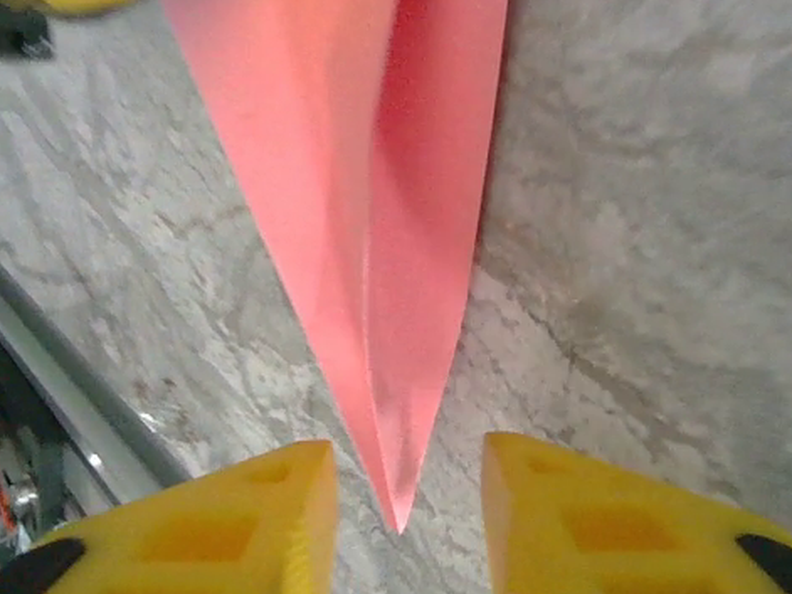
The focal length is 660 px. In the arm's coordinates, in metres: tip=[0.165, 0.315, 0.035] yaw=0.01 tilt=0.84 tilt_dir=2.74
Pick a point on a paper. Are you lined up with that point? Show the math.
Paper: at (342, 46)
Where the gripper would land if it went straight down: (497, 422)
Offset right in the image ≈ -0.030 m
Offset up in the image ≈ 0.062 m
Image right, in the arm's axes = (cos(yaw), sin(yaw)) = (cos(0.01), sin(0.01)) = (1.000, 0.010)
Image up, in the arm's axes = (-sin(yaw), cos(yaw)) = (-0.010, 1.000)
Move = offset right * image right + offset up * image up = -0.030 * (1.000, 0.010) + 0.062 * (-0.010, 1.000) = (-0.031, 0.062) m
Goal = tip + move = (0.165, 0.315) + (-0.031, 0.062) = (0.134, 0.377) m
Distance to move = sqrt((-0.031)^2 + 0.062^2) = 0.069 m
Lined up (within 0.02 m)? 0.069 >= 0.02, so no
